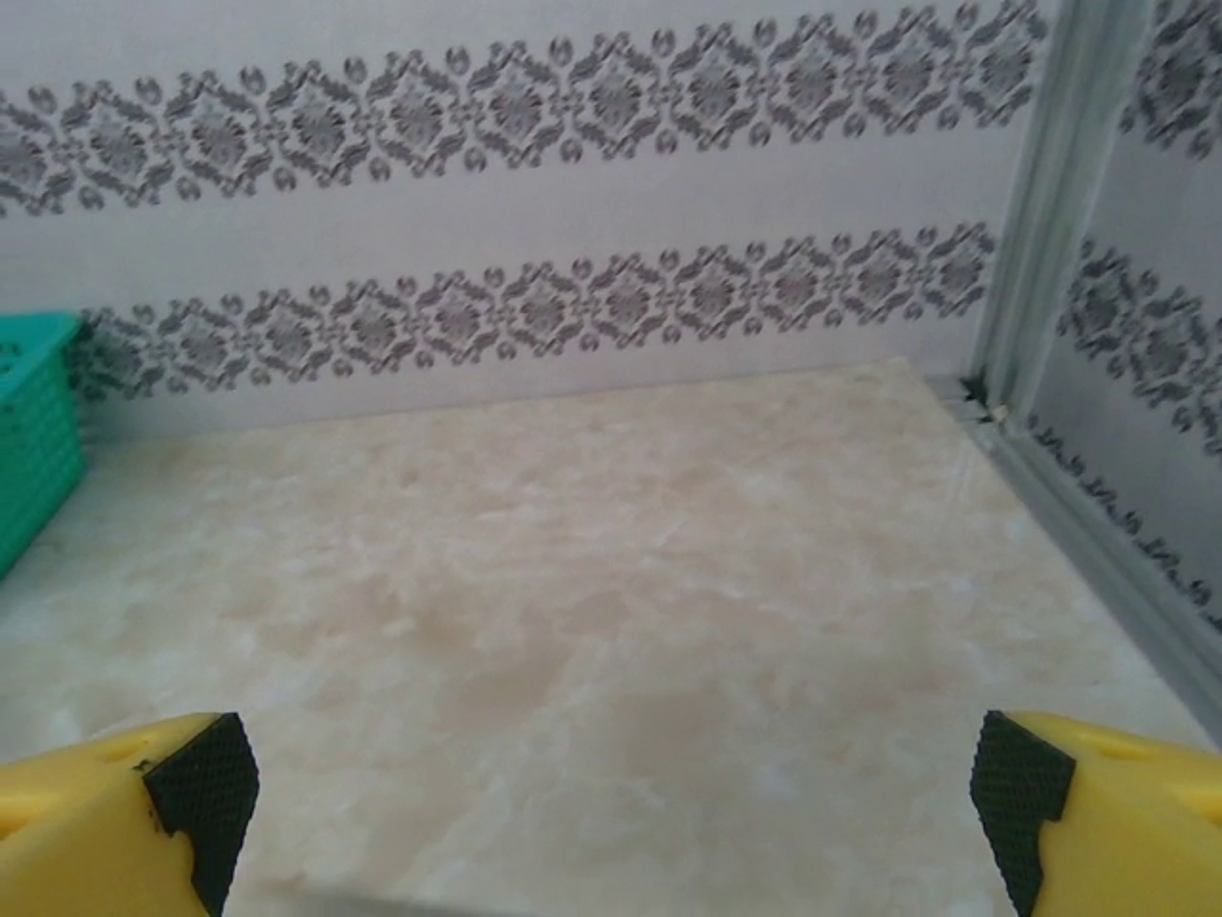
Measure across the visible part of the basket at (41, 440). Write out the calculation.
True size ≈ 14.0 cm
Edge pixels: (42, 314), (42, 528)
Apparent size = 528 - 314 = 214 px
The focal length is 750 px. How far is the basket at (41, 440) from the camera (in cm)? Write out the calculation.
Depth = focal length · true size / apparent size = 750 · 14.0 / 214 = 49.1 cm
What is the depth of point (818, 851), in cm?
28.6
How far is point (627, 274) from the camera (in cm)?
51.4
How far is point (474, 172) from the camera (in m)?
0.467
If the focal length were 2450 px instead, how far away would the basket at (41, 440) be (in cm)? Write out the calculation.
Depth = focal length · true size / apparent size = 2450 · 14.0 / 214 = 160.3 cm
